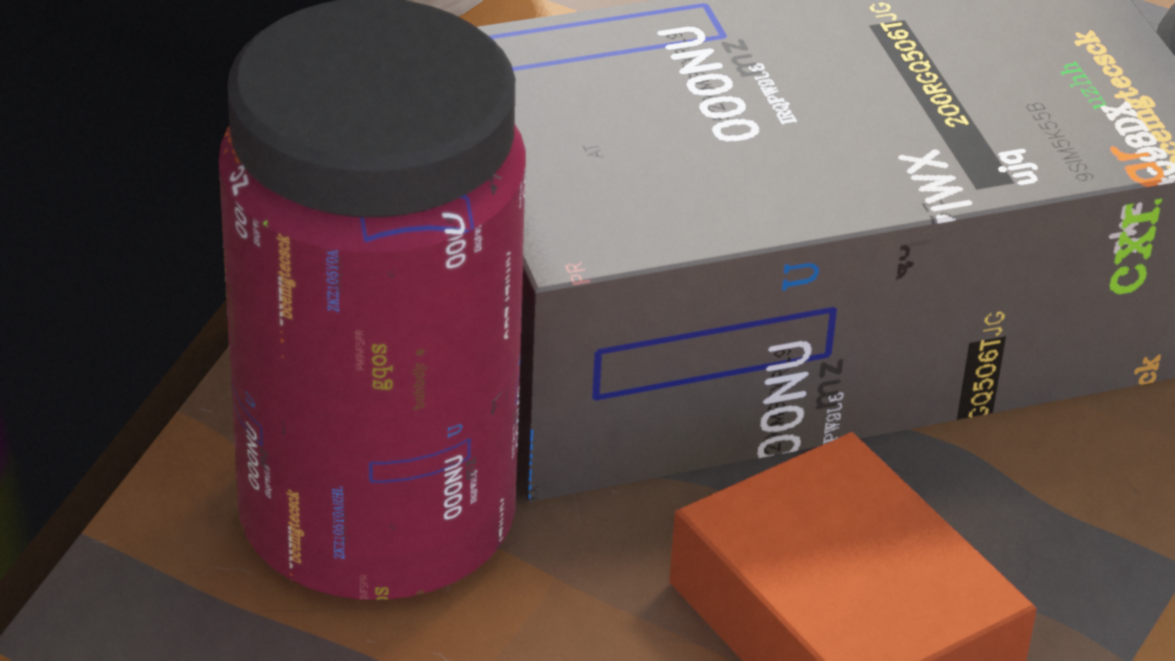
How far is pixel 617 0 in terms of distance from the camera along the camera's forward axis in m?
0.820

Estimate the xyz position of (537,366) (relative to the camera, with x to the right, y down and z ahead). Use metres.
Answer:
(-0.011, 0.008, 0.641)

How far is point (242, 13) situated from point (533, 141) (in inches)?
4.76

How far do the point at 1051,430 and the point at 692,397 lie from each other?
9.1cm

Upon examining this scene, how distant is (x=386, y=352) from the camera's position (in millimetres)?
590

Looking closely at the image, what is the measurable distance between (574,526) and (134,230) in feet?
0.444

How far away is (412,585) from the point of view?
25.01 inches

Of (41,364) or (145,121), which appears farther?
(145,121)

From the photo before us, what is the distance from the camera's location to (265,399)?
0.610 meters

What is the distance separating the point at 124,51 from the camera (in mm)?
768

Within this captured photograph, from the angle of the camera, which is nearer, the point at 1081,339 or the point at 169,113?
the point at 1081,339

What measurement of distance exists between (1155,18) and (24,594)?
0.364 m

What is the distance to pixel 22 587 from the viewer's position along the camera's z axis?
63.6 centimetres

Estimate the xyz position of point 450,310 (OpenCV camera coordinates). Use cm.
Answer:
(-2.7, -0.4, 58.9)

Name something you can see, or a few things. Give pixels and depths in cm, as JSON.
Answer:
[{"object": "jar", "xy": [374, 295], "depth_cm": 58.0}]

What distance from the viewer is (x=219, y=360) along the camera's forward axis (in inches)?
27.61

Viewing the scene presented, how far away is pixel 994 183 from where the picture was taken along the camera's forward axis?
2.168 ft

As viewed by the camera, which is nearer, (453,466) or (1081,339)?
(453,466)
